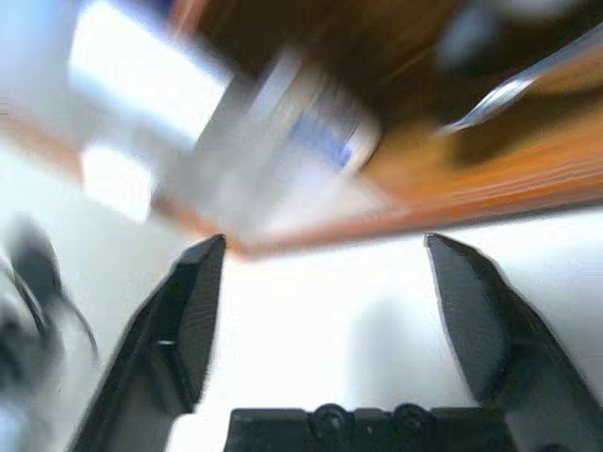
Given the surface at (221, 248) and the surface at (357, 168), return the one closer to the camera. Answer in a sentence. The closer one is the surface at (221, 248).
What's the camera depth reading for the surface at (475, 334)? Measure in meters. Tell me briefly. 0.083 metres, roughly.
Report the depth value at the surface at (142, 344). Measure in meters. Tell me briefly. About 0.068 metres from the camera.
